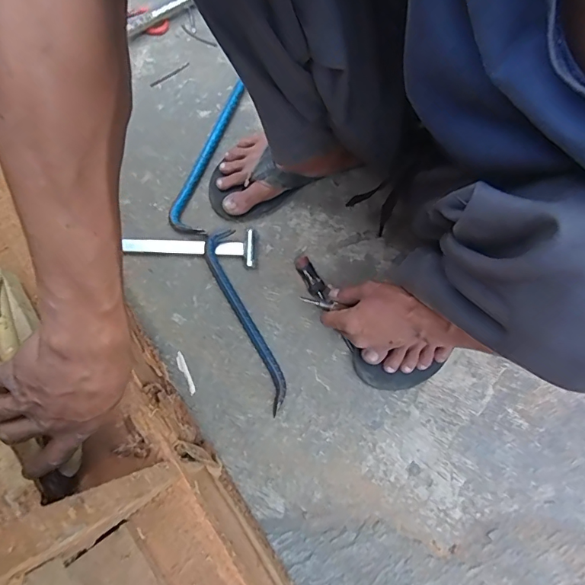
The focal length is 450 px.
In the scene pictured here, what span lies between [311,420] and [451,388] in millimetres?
196

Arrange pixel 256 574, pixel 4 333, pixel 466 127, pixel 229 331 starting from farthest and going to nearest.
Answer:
pixel 229 331, pixel 256 574, pixel 4 333, pixel 466 127

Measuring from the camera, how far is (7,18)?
8.65 inches

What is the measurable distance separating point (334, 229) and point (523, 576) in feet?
1.687

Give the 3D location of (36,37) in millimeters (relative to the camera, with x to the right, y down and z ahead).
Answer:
(-126, -126, 221)

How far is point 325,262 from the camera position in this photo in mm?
664

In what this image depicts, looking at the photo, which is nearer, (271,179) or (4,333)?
(4,333)

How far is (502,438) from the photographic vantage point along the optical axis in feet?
1.952

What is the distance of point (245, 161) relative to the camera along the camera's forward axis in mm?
667

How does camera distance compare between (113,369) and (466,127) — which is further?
(113,369)

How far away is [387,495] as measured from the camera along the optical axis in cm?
58.0

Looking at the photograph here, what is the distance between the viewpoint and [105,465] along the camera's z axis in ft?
1.437

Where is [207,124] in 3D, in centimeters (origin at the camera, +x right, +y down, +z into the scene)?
(-13.8, -27.3, 72.8)

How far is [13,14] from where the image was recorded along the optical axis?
21.9 centimetres

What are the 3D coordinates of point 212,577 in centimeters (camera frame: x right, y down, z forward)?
(-7.4, 26.1, 41.1)

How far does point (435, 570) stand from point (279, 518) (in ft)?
0.668

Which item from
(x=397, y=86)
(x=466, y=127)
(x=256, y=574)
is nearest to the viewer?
(x=466, y=127)

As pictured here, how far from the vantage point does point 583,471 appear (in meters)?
0.580

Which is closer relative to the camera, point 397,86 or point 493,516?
point 397,86

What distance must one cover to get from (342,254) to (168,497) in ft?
1.303

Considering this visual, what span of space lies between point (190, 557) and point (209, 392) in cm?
23.2

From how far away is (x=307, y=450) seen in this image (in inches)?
23.55

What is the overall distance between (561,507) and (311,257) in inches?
18.31
